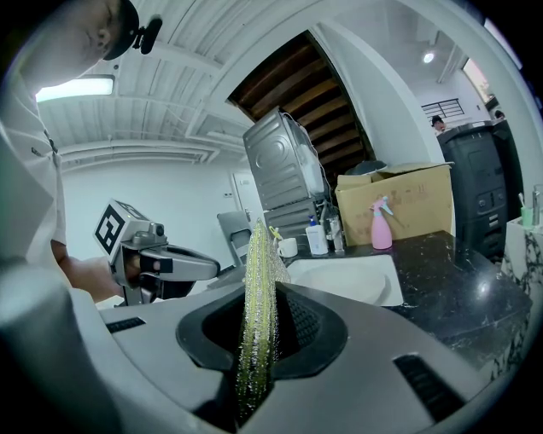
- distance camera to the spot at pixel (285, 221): 1.10 metres
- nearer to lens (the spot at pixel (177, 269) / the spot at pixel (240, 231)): the spot at pixel (177, 269)
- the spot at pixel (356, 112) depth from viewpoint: 1.41 metres
